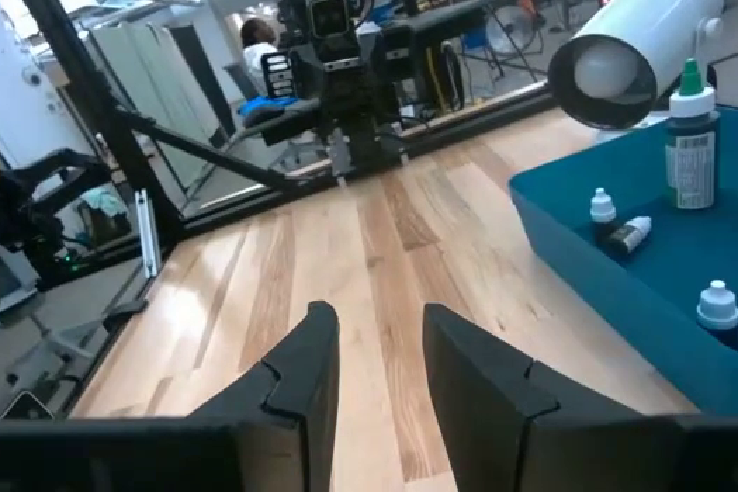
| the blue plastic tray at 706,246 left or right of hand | Right. |
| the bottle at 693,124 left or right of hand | Right. |
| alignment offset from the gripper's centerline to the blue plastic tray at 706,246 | 269 mm right and 69 mm down. |
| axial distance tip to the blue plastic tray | 226 mm. |
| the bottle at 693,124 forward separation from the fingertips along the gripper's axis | 271 mm. |
